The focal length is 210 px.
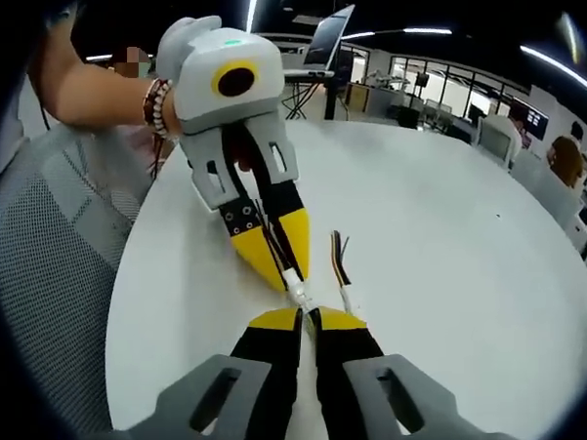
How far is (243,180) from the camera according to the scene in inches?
11.10

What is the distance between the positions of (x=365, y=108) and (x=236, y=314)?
5.268m

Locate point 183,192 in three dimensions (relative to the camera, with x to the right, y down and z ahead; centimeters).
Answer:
(-15.4, -3.7, 25.7)

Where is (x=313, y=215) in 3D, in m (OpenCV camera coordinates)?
(0.022, -0.005, 0.231)

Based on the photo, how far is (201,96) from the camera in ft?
0.331

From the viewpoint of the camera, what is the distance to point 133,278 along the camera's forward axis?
0.150 m

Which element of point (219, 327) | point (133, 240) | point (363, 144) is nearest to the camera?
point (219, 327)

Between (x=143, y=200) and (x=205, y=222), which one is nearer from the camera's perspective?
(x=205, y=222)

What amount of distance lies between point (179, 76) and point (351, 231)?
21.0 cm

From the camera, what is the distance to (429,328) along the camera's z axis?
0.127 meters

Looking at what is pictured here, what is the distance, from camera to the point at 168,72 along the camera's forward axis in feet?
0.306

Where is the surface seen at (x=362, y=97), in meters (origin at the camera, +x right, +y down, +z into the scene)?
(1.649, -2.996, 4.169)

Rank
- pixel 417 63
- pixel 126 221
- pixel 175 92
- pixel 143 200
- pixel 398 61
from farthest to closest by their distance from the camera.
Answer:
1. pixel 398 61
2. pixel 417 63
3. pixel 143 200
4. pixel 126 221
5. pixel 175 92

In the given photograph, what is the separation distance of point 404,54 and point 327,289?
22.557ft

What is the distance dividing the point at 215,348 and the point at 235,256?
0.087m

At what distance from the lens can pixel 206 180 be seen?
13.3cm

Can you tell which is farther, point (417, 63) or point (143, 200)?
point (417, 63)

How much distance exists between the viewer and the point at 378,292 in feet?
0.518

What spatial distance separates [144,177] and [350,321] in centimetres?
34.8

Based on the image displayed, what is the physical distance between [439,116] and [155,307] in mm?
5576

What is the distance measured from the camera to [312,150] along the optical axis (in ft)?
1.226

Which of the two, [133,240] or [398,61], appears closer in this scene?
[133,240]

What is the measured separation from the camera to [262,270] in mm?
133
